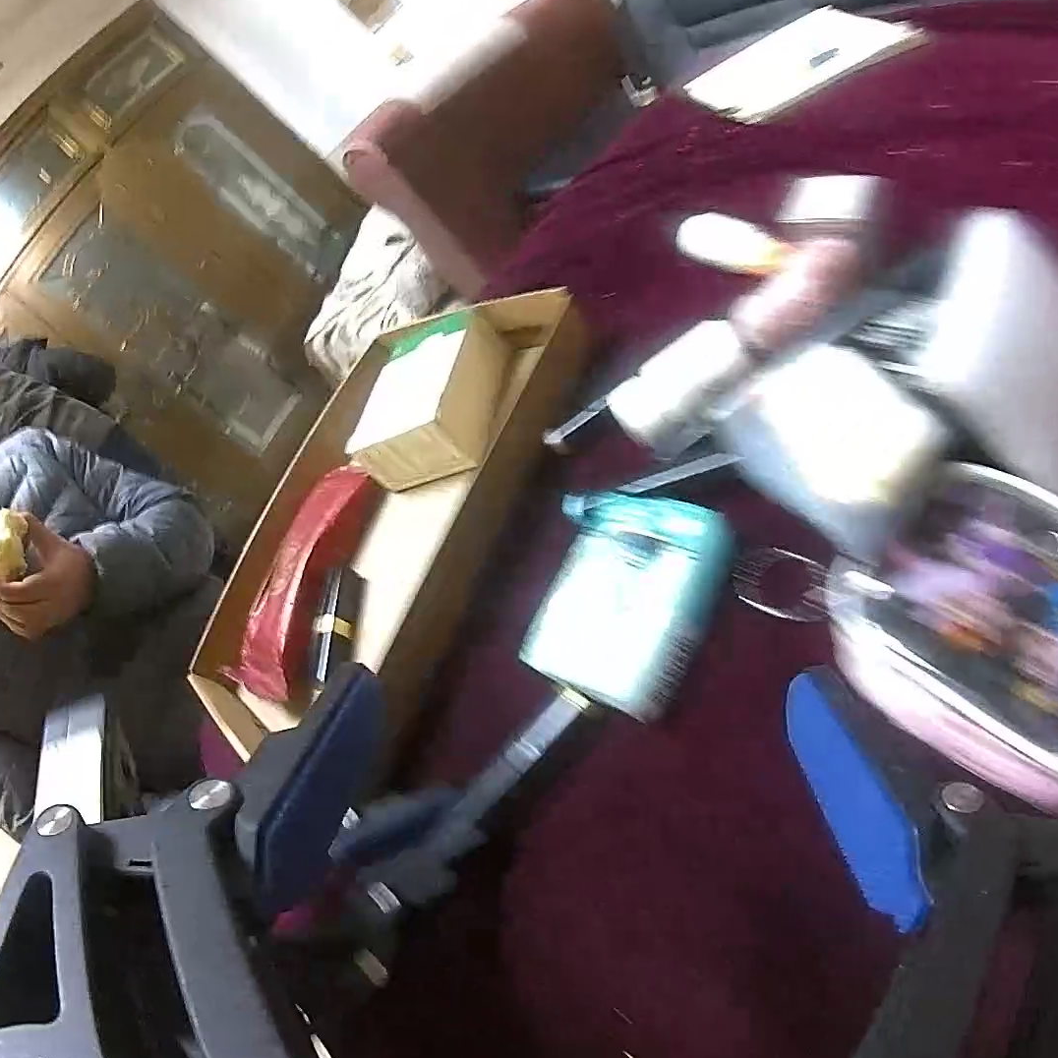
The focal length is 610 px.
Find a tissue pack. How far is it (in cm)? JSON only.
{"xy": [627, 606], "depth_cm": 21.8}
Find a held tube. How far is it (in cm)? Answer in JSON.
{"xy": [534, 743], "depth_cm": 21.3}
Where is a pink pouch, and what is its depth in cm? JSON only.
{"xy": [1026, 625], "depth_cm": 12.0}
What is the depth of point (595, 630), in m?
0.22
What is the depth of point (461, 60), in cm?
113.2
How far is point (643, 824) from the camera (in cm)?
18.0
